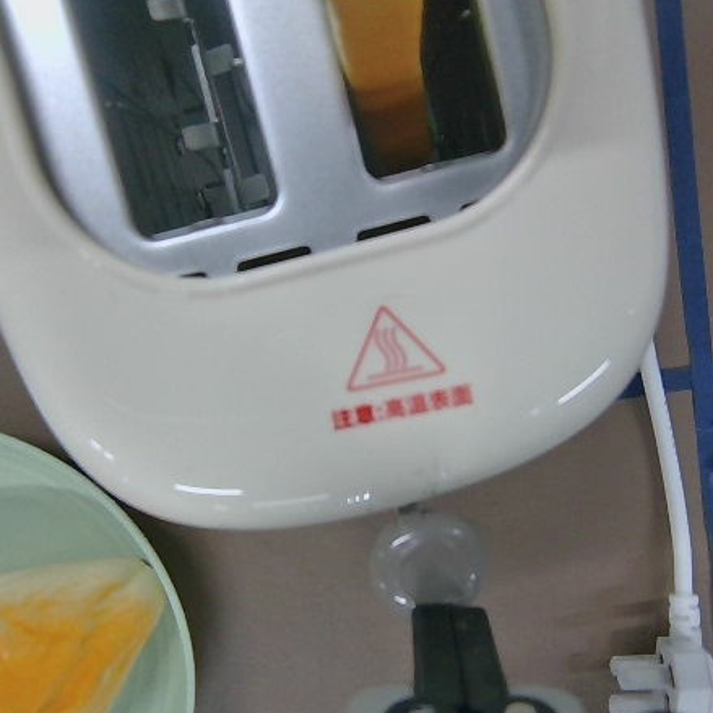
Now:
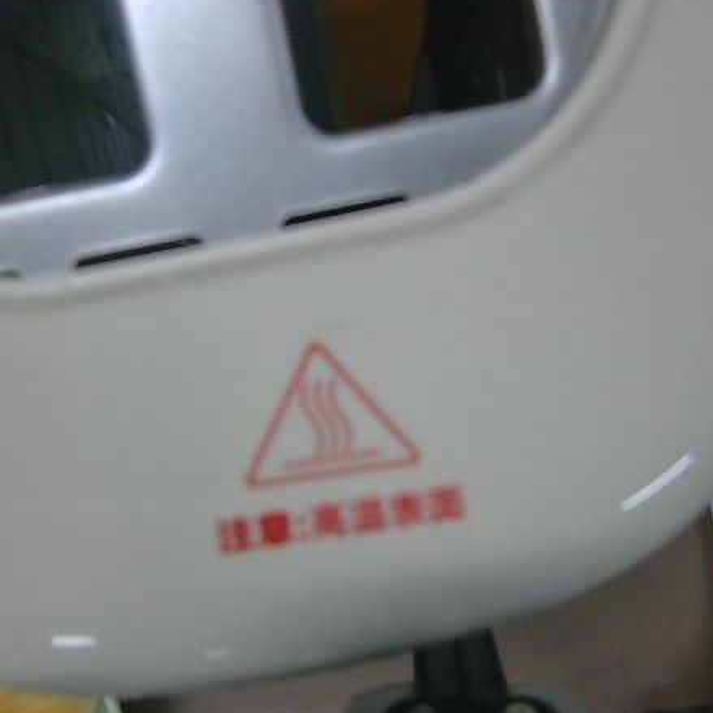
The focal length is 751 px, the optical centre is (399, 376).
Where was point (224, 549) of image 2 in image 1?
[336, 427]
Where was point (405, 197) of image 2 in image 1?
[429, 218]
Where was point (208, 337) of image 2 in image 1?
[324, 302]
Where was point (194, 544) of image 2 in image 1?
[316, 423]
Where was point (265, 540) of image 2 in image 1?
[359, 421]
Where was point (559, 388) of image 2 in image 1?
[524, 329]
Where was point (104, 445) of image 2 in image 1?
[264, 366]
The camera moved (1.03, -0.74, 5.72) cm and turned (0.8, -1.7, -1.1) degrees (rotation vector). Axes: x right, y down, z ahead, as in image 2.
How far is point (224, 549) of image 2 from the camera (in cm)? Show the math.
Same point in image 1: (336, 427)
Lens distortion: small
Corrected for the turn = (336, 427) rotated by (-0.8, 1.7, 1.1) degrees = (357, 436)
Parallax in x = 357 - 224 = 133 px
Pixels from centre = 357 - 399 = -42 px
Depth = (focal length * move right - pixels from centre * move ahead) / parallax = (751 * 1.03 - (-42) * 5.72) / 133 = (773.53 - (-240.24)) / 133 = 1013.77 / 133 = 7.6 cm
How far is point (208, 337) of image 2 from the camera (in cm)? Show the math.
Same point in image 1: (324, 302)
Lens distortion: small
Corrected for the turn = (324, 302) rotated by (-0.8, 1.7, 1.1) degrees = (348, 312)
Parallax in x = 348 - 208 = 140 px
Pixels from centre = 348 - 399 = -51 px
Depth = (focal length * move right - pixels from centre * move ahead) / parallax = (751 * 1.03 - (-51) * 5.72) / 140 = (773.53 - (-291.72)) / 140 = 1065.25 / 140 = 7.6 cm
